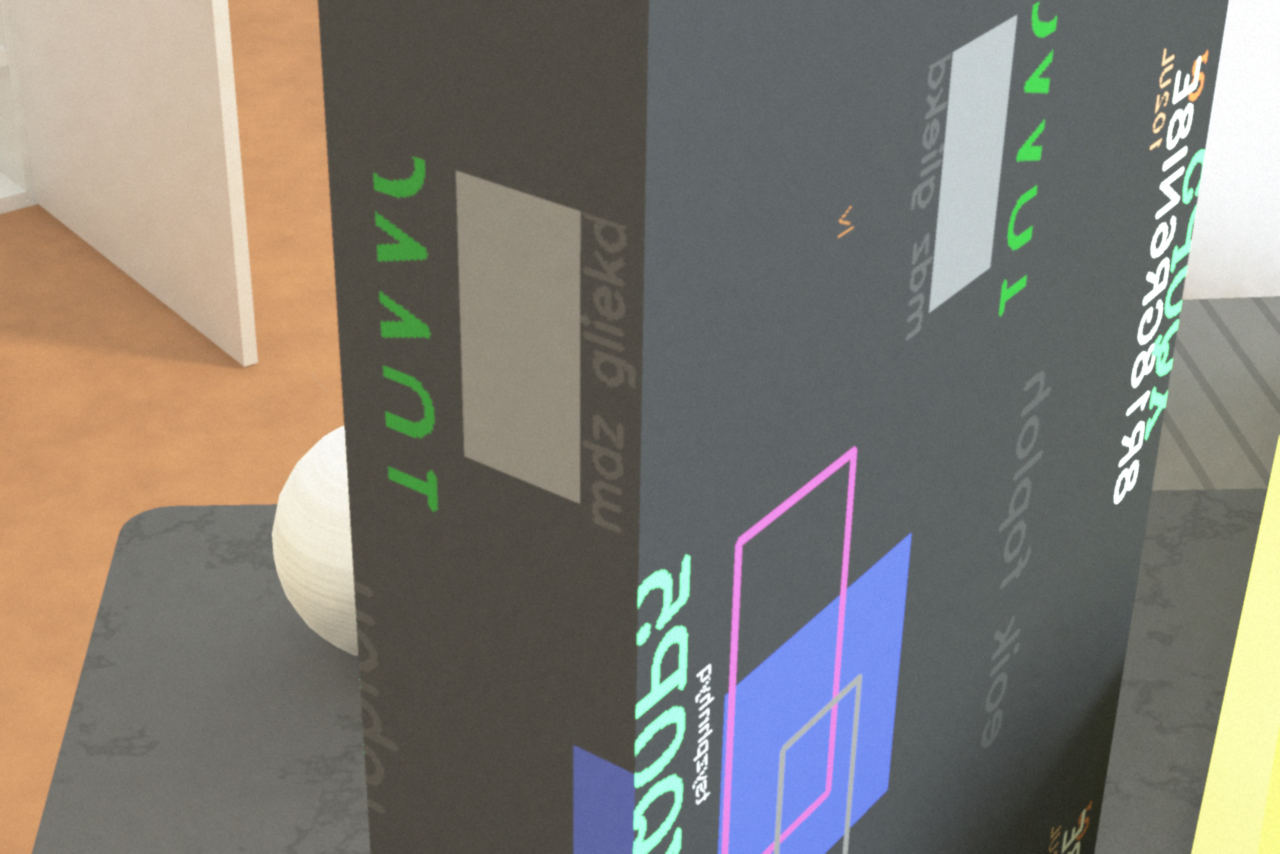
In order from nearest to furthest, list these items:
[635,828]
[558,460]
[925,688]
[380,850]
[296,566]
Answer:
[558,460], [635,828], [380,850], [925,688], [296,566]

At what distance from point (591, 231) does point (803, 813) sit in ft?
0.447

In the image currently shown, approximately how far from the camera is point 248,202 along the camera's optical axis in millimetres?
2297

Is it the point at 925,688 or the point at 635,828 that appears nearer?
the point at 635,828

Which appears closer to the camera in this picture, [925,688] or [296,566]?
[925,688]

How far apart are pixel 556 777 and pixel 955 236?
107mm

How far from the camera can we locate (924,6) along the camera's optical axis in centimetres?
31.9

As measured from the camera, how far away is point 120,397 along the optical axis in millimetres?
1943

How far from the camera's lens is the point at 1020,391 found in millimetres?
397

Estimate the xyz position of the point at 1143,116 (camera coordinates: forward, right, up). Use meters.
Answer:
(0.404, 0.093, 0.057)

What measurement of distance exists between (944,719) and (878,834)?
2.6 centimetres

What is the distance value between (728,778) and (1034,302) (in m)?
0.105

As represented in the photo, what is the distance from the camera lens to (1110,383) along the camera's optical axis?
43.5 centimetres

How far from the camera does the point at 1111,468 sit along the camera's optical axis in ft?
1.484

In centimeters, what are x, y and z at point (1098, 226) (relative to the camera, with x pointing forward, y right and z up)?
(40.3, 8.4, 3.7)

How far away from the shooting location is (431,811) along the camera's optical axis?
354 mm

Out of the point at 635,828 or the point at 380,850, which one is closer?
the point at 635,828

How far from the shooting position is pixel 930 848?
435 millimetres

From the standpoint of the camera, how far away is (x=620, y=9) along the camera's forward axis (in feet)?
0.864

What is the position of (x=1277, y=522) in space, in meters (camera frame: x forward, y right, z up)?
(0.528, 0.153, -0.023)

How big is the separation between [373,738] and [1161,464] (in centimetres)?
40.5

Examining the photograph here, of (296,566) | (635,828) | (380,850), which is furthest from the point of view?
(296,566)

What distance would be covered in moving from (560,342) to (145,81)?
175.7cm
